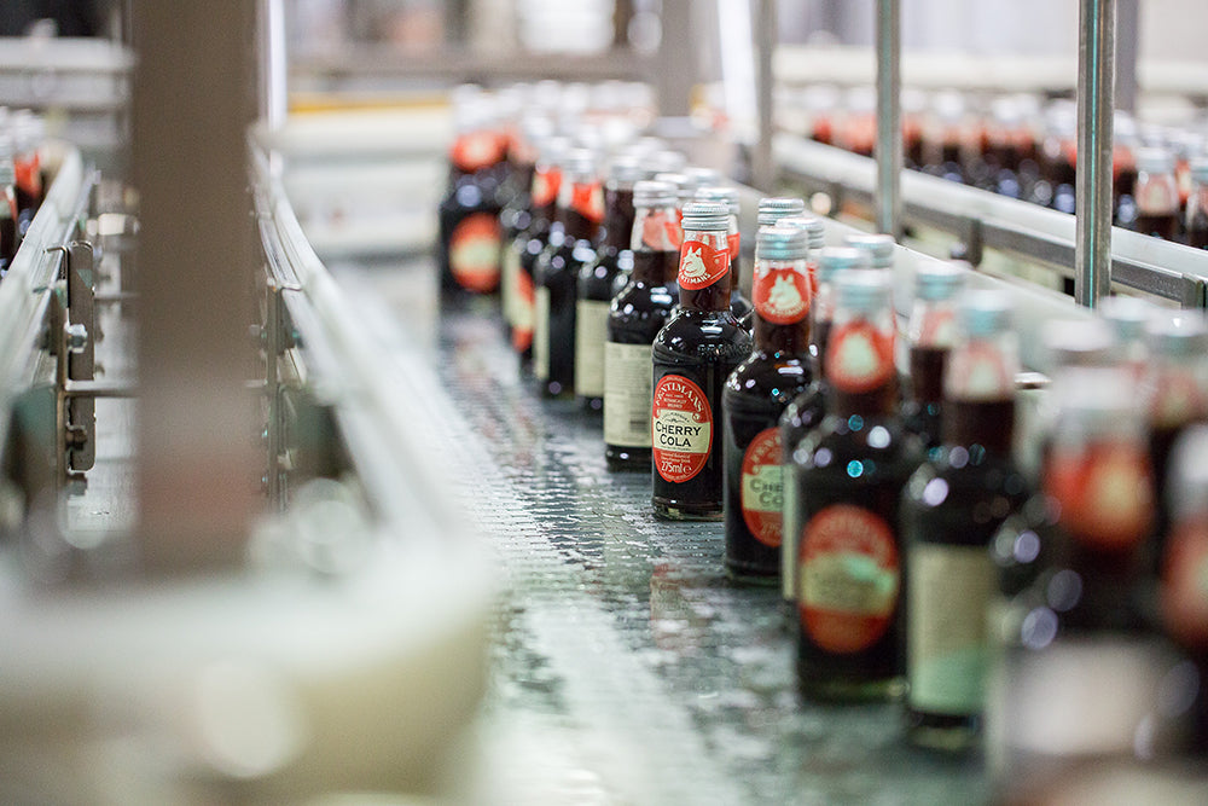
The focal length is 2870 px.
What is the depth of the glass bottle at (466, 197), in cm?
278.9
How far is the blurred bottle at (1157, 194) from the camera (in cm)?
214.8
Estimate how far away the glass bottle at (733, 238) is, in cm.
186.2
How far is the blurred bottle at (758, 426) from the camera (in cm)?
163.8
